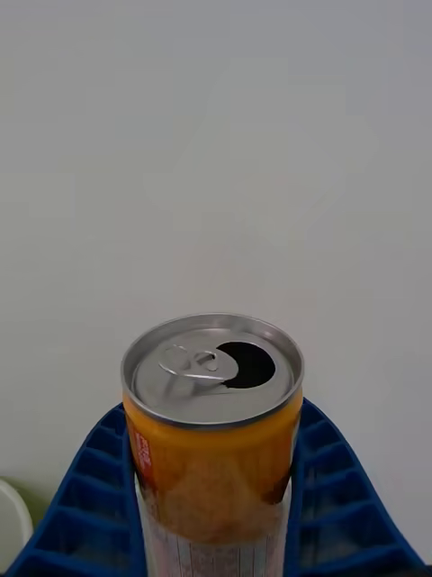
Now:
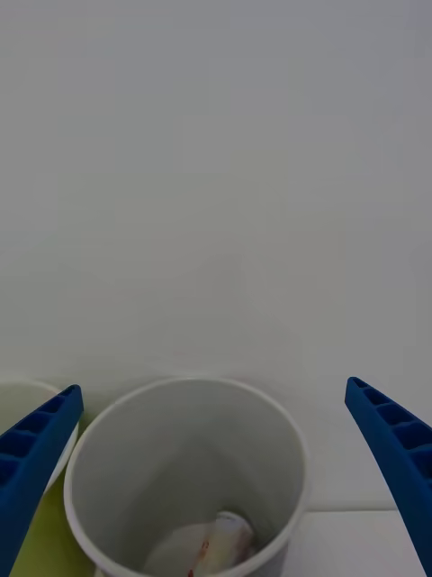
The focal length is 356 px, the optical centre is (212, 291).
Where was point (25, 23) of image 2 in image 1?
out of view
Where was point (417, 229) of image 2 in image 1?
out of view
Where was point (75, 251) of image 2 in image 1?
[30, 285]
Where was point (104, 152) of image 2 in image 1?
[65, 126]
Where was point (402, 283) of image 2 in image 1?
out of view
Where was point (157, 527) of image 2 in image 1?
out of view
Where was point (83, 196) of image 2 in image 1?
[35, 199]
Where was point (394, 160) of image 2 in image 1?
out of view
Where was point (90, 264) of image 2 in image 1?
[55, 305]
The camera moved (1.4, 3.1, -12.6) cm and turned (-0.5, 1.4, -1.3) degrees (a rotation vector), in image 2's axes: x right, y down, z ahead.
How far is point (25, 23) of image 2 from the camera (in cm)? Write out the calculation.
In image 1: out of view, so can't triangulate
Depth ≈ 27.1 cm
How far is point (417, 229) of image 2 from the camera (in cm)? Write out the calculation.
In image 1: out of view, so can't triangulate
Depth ≈ 33.1 cm
